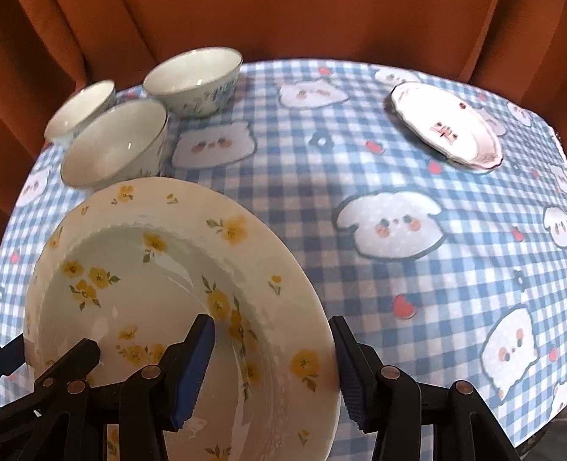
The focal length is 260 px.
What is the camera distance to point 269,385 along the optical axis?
0.095 meters

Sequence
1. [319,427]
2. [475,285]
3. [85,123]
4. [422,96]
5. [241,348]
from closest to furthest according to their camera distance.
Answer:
1. [319,427]
2. [241,348]
3. [475,285]
4. [85,123]
5. [422,96]

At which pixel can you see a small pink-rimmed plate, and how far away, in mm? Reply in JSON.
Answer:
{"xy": [445, 125], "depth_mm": 312}

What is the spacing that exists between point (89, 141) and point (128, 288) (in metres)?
0.209

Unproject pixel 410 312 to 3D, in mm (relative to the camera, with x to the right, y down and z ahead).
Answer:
(110, 67, 198)

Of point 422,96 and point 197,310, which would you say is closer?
point 197,310

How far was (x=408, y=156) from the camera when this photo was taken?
28.5 cm

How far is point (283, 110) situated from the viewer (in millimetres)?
320

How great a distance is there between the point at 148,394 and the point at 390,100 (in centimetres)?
42.9

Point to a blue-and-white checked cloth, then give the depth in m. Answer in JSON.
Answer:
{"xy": [399, 286], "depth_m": 0.209}

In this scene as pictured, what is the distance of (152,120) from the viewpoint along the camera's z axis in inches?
9.11

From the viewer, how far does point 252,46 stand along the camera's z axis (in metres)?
0.362

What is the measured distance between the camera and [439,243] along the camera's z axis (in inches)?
8.99

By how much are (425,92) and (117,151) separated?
0.428 metres

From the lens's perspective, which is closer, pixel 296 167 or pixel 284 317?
pixel 284 317

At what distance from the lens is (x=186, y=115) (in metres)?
0.285

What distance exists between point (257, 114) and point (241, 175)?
0.109 m

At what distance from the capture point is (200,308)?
4.94 inches

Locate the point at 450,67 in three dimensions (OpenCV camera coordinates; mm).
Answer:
(330, -329, 363)
